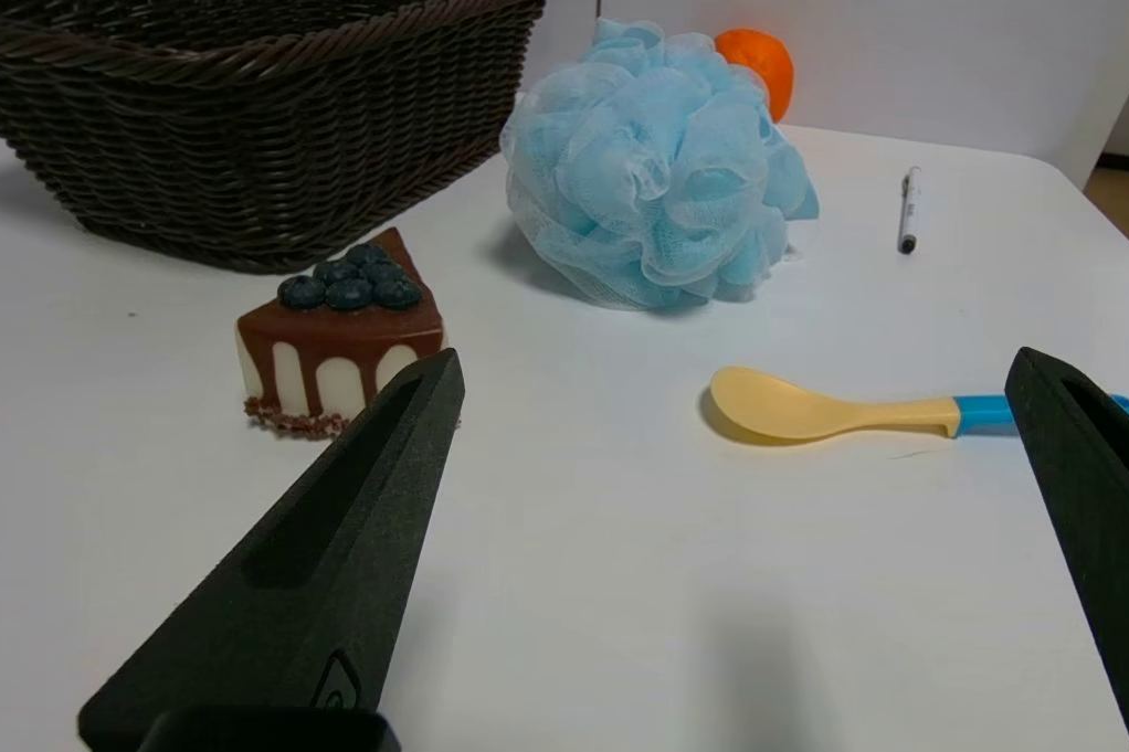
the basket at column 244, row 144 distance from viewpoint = 28.8 cm.
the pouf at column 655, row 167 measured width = 13.5 cm.
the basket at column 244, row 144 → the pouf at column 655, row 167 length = 16.6 cm.
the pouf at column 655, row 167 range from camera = 29.1 cm.
